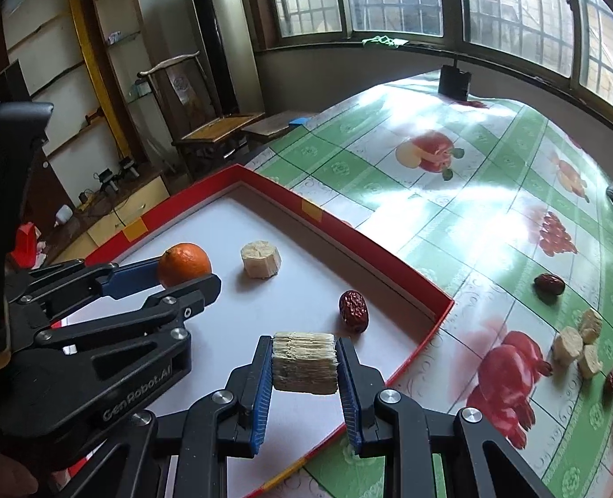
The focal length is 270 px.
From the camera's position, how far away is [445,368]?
145 millimetres

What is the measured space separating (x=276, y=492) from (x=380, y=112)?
43.1 cm

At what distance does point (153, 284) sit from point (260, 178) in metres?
0.16

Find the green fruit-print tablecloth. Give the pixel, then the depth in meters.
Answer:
(465, 210), 0.249 meters

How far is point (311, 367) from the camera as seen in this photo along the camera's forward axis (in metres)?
0.10

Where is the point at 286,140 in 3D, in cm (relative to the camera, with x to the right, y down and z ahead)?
(-2.6, -14.4, 34.0)

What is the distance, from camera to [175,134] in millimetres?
1426

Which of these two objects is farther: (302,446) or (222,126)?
(222,126)

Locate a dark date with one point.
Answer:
(550, 283)

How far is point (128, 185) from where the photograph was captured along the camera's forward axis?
142.0cm

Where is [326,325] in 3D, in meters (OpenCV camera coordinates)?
(0.013, 0.050, 0.173)

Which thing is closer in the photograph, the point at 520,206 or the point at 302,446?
the point at 302,446

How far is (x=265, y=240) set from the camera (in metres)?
0.24

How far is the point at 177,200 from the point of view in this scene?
0.872 feet

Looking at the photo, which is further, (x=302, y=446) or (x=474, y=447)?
(x=302, y=446)

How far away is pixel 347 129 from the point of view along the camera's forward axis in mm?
341

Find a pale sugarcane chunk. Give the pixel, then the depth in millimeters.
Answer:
(305,363), 100 millimeters

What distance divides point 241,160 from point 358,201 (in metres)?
0.20

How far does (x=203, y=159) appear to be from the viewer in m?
1.48

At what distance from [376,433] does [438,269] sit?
0.17 meters
